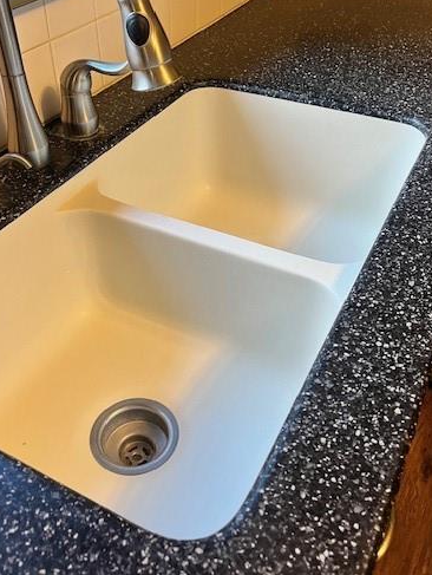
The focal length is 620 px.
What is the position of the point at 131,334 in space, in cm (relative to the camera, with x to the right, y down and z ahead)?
(-12, 7, 87)

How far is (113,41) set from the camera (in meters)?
0.98

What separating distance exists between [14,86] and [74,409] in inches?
15.8

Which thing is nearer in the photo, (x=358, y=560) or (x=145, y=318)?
(x=358, y=560)

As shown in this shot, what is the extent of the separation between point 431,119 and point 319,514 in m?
0.67

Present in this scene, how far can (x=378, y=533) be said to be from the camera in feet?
1.50

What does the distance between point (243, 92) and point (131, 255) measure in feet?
1.29

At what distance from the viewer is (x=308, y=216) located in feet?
3.50

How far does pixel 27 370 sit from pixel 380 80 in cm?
73

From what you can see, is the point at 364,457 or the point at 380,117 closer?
the point at 364,457

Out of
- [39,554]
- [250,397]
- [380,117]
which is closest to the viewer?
[39,554]

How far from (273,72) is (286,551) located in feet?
2.77

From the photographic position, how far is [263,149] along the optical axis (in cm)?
109

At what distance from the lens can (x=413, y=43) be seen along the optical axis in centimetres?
117

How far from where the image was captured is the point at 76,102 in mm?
852

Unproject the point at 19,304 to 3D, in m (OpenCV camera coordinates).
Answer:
(-0.25, 0.02, 0.79)

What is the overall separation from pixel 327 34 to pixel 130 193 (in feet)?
1.83

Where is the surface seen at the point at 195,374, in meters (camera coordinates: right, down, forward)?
(-0.03, 0.11, 0.82)

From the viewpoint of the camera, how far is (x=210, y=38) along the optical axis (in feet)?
3.95

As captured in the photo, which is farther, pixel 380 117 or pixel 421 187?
pixel 380 117

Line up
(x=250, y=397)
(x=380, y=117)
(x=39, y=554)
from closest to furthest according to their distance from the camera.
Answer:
1. (x=39, y=554)
2. (x=250, y=397)
3. (x=380, y=117)

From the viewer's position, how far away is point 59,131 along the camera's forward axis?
0.90 meters

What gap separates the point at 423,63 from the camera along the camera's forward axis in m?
1.10
